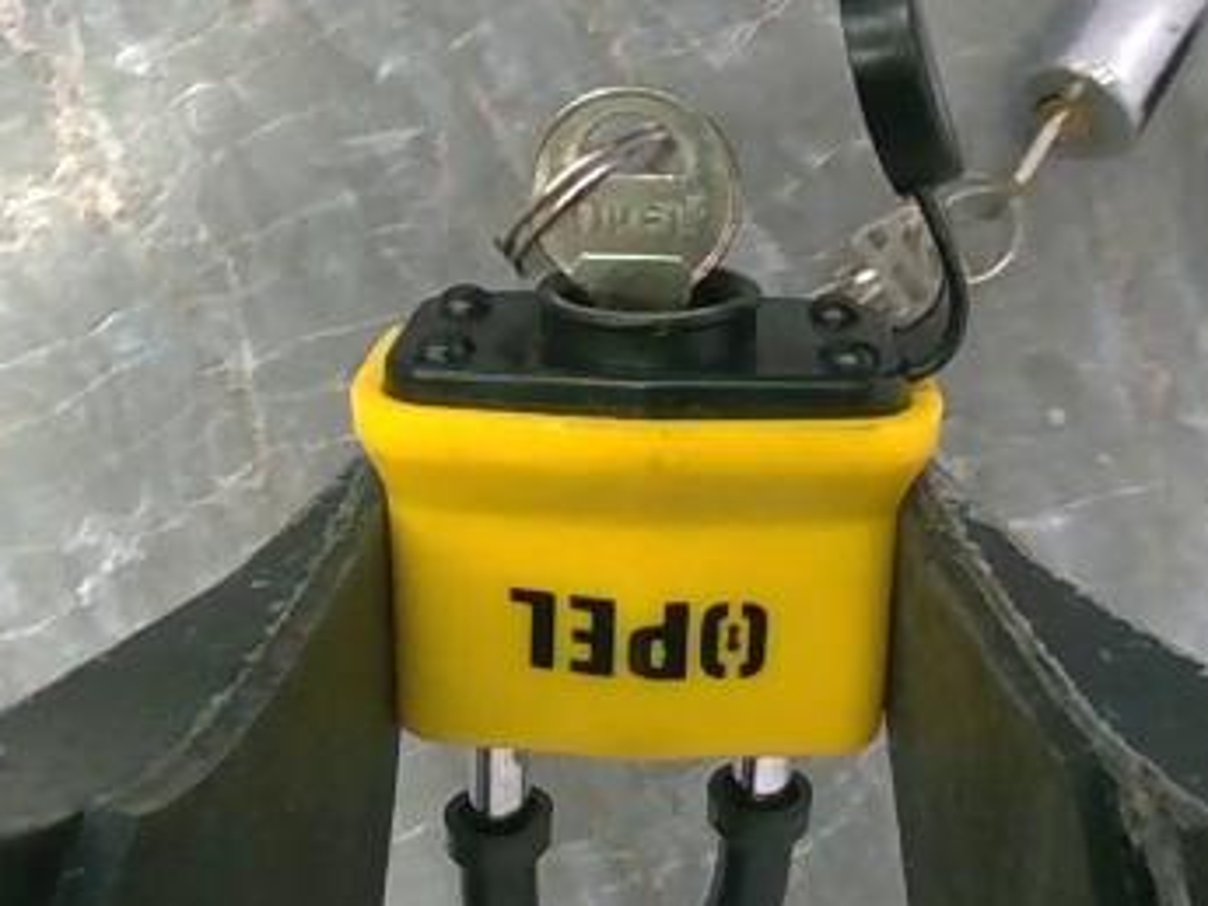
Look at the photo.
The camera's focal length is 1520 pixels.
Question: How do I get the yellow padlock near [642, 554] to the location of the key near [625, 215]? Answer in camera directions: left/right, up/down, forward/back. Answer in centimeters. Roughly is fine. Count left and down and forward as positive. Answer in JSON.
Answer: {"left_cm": 0, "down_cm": -3, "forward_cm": 1}

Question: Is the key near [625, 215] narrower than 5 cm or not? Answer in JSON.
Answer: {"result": true}

